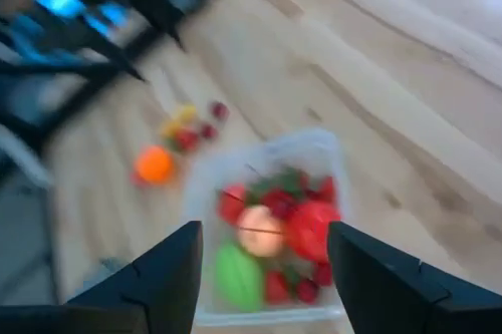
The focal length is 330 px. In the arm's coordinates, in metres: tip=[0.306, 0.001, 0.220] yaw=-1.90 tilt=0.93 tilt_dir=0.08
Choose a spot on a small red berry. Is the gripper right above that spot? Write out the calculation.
Small red berry: pixel (307, 290)
Going straight down, the gripper lands at: (375, 302)
Gap right in the picture ≈ -0.056 m
Gap up in the picture ≈ 0.013 m
Picture right, in the arm's axes = (cos(yaw), sin(yaw)) = (cos(-1.90), sin(-1.90)) = (-0.323, -0.946)
Picture up, in the arm's axes = (-sin(yaw), cos(yaw)) = (0.946, -0.323)
Move = gap right × picture right + gap up × picture up = -0.056 × (-0.323, -0.946) + 0.013 × (0.946, -0.323) = (0.030, 0.049) m
Goal = tip + move = (0.306, 0.001) + (0.030, 0.049) = (0.336, 0.050) m
Length of the move = √(0.030² + 0.049²) = 0.057 m
Lined up (within 0.02 m)? 0.057 ≥ 0.02, so no
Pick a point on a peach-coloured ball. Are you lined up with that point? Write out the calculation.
Peach-coloured ball: pixel (260, 235)
Going straight down, the gripper lands at: (375, 302)
Gap right in the picture ≈ -0.089 m
Gap up in the picture ≈ 0.062 m
Picture right, in the arm's axes = (cos(yaw), sin(yaw)) = (cos(-1.90), sin(-1.90)) = (-0.323, -0.946)
Picture up, in the arm's axes = (-sin(yaw), cos(yaw)) = (0.946, -0.323)
Move = gap right × picture right + gap up × picture up = -0.089 × (-0.323, -0.946) + 0.062 × (0.946, -0.323) = (0.087, 0.064) m
Goal = tip + move = (0.306, 0.001) + (0.087, 0.064) = (0.393, 0.065) m
Length of the move = √(0.087² + 0.064²) = 0.108 m
Lined up (within 0.02 m)? 0.108 ≥ 0.02, so no
